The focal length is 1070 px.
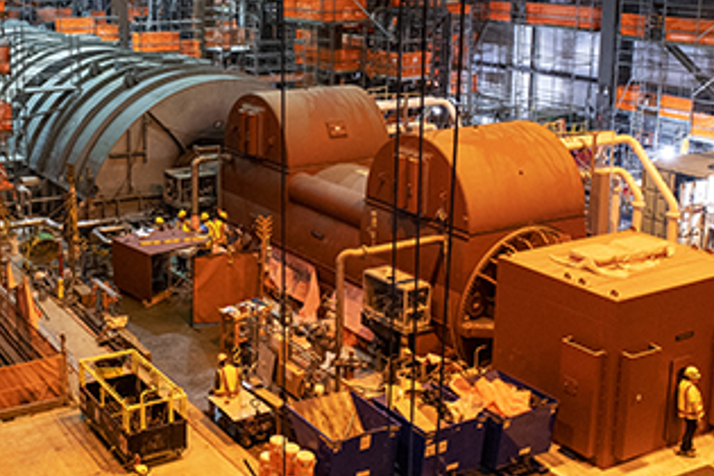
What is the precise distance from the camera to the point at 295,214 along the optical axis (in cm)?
2007

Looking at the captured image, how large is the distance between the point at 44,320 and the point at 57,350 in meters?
2.21

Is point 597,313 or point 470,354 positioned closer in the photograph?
point 597,313

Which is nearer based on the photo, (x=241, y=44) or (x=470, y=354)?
(x=470, y=354)

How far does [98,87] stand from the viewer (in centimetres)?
2565

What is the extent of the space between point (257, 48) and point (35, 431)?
20.7m

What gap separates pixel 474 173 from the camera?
1600 cm

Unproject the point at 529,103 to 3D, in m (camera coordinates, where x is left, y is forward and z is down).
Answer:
(-4.81, 31.17, -3.84)

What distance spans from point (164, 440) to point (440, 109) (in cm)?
1346

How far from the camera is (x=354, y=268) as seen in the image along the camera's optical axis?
18072 mm

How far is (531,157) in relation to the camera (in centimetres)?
1687

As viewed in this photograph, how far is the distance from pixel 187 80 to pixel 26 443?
42.9ft

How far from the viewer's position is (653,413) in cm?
1400

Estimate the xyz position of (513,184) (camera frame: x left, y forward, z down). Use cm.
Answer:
(-229, 1633, -80)

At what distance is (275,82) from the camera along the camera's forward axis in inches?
1035

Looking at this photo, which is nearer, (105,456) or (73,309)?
(105,456)

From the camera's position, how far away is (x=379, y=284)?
51.7ft

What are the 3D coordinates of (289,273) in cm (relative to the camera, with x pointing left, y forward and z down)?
(128, 1997, 65)

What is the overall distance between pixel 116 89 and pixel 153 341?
915 centimetres

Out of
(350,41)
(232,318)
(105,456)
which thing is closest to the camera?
(105,456)

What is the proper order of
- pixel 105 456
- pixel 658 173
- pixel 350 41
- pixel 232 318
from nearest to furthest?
pixel 105 456 < pixel 232 318 < pixel 658 173 < pixel 350 41

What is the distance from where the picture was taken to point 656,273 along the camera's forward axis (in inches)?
559

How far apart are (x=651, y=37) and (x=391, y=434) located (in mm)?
16736
